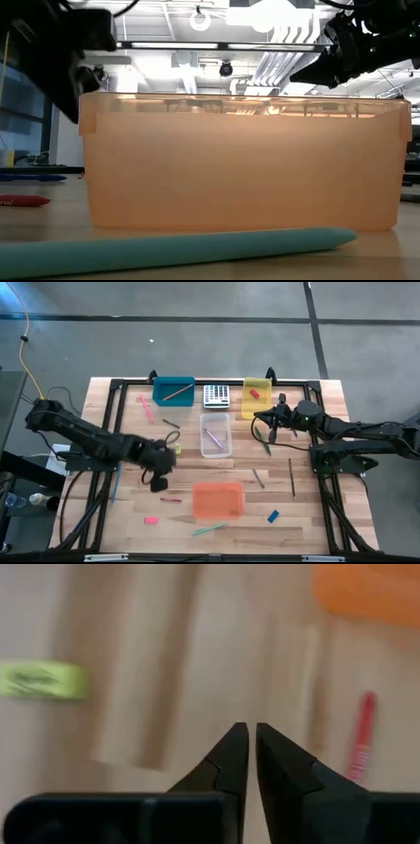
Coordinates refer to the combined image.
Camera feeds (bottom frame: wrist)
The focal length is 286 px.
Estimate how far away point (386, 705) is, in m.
0.202
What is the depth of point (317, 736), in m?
0.195
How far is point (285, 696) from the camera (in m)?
0.195
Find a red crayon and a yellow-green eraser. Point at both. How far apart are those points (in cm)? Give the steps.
Red crayon: pixel (360, 738), depth ≈ 19.8 cm
Yellow-green eraser: pixel (39, 678), depth ≈ 17.8 cm
Gap in the image plane ≈ 21.5 cm
Depth gap = 19.8 - 17.8 = 2.0 cm
Distance = √(gap in the image plane² + depth gap²) = √(21.5² + 2.0²) = 21.6 cm
